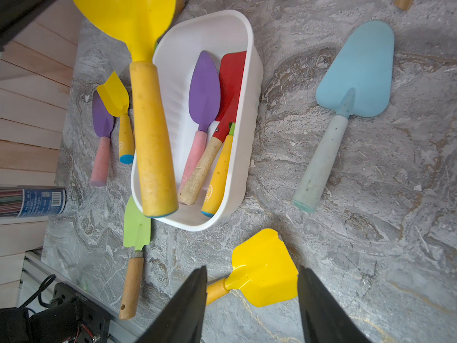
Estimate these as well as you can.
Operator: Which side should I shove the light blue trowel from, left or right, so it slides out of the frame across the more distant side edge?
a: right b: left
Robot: a
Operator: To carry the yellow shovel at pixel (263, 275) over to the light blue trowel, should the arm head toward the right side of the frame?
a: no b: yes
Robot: b
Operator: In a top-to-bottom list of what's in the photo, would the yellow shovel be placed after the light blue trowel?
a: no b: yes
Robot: b
